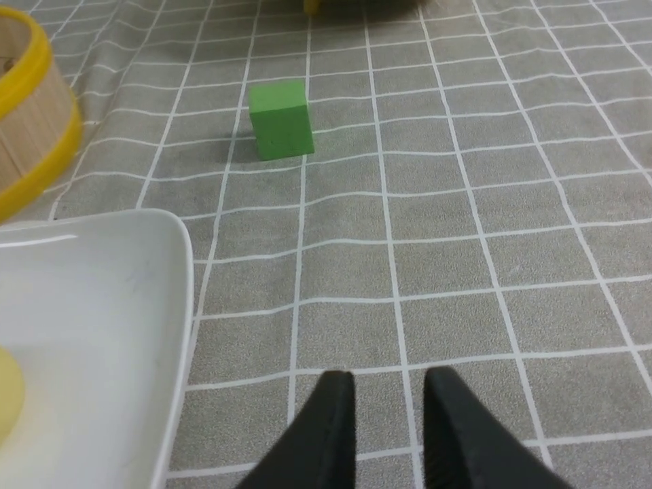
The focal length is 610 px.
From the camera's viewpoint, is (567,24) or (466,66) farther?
(567,24)

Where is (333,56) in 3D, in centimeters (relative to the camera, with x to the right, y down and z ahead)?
(0.6, -15.3, 50.5)

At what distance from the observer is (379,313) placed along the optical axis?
0.948 ft

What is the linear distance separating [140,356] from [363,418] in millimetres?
104

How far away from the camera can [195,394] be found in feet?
0.879

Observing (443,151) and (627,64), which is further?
(627,64)

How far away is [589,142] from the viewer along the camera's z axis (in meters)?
0.372

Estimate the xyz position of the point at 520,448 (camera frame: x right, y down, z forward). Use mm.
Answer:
(26, 28, 82)

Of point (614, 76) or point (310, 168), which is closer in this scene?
point (310, 168)

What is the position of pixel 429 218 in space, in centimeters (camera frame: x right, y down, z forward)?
(5.7, -1.4, 33.7)

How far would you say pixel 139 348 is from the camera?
28.1 centimetres

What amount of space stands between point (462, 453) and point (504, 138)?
13.11 inches

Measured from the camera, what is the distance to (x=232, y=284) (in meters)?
0.317

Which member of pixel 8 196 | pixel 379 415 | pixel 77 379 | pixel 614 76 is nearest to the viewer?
pixel 379 415

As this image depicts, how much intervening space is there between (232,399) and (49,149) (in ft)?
0.766

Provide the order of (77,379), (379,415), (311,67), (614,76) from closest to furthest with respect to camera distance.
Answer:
(379,415) → (77,379) → (614,76) → (311,67)

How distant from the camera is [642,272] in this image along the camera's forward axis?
287 mm

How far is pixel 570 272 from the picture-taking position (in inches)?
11.55

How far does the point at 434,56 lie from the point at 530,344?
292 mm

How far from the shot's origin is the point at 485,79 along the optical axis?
44.7 centimetres

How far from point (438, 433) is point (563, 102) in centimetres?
36.9

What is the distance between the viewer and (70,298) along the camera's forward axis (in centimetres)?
31.0

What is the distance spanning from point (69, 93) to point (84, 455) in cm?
29.1
